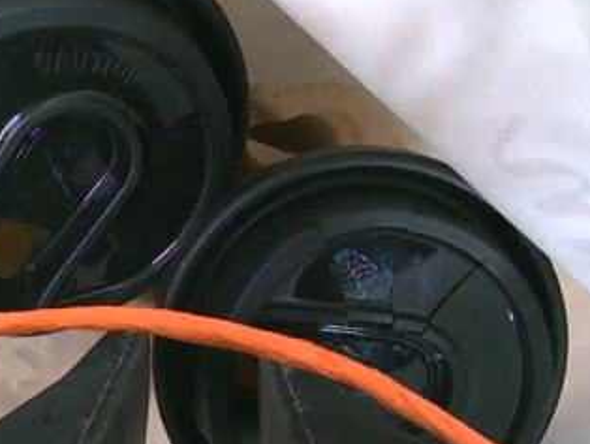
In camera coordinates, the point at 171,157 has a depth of 5.8 inches.
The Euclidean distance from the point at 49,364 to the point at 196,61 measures 3.7 inches.
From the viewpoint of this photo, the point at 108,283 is 6.1 inches away.
